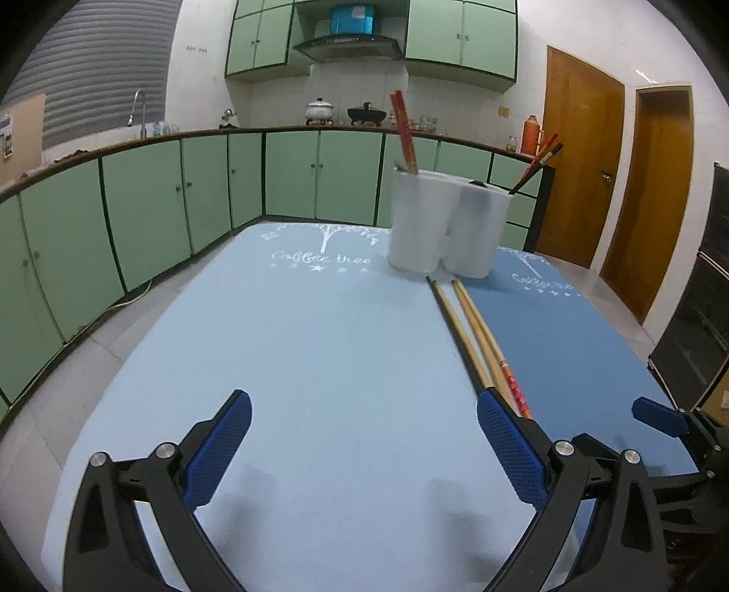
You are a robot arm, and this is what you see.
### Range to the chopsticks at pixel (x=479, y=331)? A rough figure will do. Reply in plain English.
It's 0.25 metres away.

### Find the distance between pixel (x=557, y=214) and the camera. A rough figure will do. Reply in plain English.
I'd say 2.01 metres.

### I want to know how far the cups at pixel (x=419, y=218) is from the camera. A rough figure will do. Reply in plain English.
Around 0.31 metres.

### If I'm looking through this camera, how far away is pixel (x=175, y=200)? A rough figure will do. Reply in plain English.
It's roughly 1.15 metres from the lens.

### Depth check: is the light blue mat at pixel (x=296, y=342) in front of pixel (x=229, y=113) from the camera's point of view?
Yes.

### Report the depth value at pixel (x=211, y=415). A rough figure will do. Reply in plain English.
The depth is 0.15 metres.

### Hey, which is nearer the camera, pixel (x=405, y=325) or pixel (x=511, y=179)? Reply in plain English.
It's pixel (x=405, y=325).

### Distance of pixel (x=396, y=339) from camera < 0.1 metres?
No.

